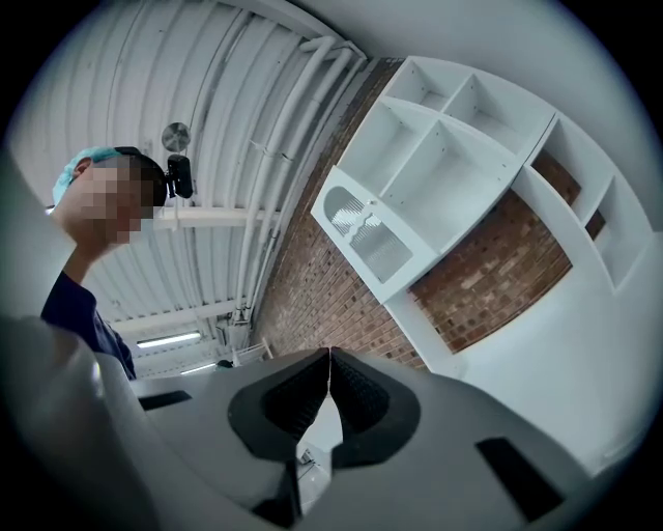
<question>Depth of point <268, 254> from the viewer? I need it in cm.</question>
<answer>178.8 centimetres</answer>
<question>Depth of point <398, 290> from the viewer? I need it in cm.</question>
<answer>57.1 centimetres</answer>
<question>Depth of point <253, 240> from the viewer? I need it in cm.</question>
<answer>161.5 centimetres</answer>
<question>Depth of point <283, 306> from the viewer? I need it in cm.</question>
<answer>194.0 centimetres</answer>
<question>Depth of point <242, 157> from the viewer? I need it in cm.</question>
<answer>115.2 centimetres</answer>
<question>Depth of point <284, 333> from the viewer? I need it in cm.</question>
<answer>201.7 centimetres</answer>
